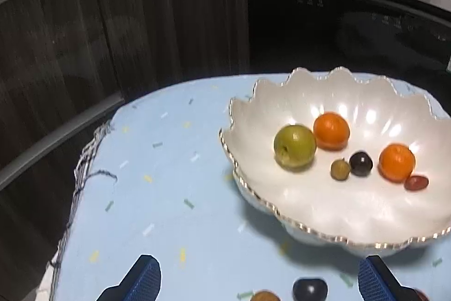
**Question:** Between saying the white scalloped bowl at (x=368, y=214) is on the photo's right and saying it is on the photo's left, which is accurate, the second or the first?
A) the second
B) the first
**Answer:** B)

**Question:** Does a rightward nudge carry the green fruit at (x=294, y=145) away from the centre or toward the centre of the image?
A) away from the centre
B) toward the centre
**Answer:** A)

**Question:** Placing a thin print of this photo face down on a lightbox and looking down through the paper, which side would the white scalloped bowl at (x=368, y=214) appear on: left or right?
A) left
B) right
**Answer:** A)

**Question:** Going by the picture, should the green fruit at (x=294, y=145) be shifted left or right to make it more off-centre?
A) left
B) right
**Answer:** B)

